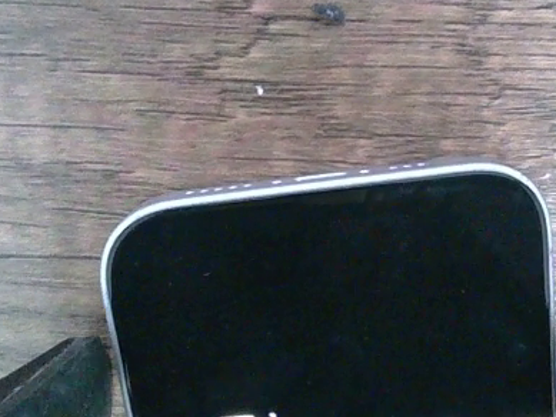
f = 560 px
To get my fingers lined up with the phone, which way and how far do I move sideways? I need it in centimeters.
0.1 cm left
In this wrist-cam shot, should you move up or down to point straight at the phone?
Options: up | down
up
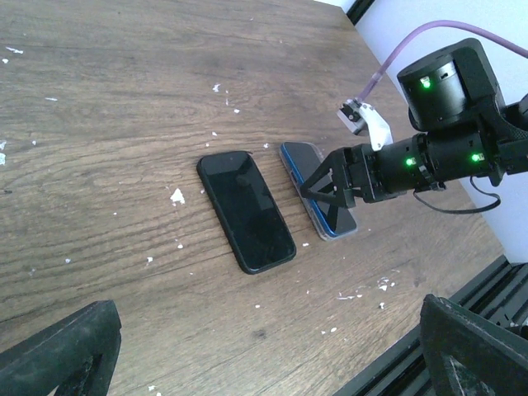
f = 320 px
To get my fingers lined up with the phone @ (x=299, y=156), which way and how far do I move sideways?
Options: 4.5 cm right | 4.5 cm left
4.5 cm right
